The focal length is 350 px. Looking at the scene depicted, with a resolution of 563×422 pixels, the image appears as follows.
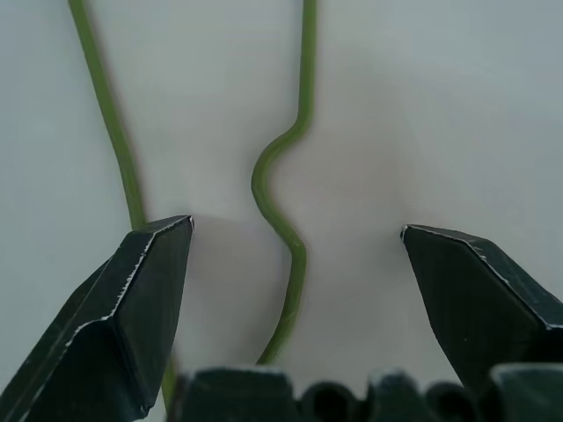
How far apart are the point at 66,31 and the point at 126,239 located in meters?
0.08

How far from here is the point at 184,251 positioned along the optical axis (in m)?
0.09

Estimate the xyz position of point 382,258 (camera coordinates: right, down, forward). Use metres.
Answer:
(0.031, 0.015, 0.103)

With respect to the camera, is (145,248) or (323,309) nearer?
(145,248)

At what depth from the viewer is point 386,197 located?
0.10 m

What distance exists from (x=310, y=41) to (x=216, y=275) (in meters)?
0.07

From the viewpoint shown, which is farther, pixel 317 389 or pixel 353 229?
pixel 353 229

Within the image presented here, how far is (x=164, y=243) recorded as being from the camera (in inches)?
3.07

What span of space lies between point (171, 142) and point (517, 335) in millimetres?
96

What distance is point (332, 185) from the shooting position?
103 mm

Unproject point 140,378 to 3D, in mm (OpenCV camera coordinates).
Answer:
(-25, 31, 63)

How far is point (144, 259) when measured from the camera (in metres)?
0.07

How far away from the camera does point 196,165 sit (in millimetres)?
104

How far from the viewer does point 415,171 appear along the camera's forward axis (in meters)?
0.10

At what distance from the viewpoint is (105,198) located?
0.333ft

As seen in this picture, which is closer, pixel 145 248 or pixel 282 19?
pixel 145 248

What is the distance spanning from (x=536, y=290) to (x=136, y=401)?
0.252 ft

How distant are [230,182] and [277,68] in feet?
0.12

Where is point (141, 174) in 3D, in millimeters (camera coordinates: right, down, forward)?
(-42, -11, 105)

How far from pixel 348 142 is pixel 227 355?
0.237ft

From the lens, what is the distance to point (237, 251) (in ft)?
0.34
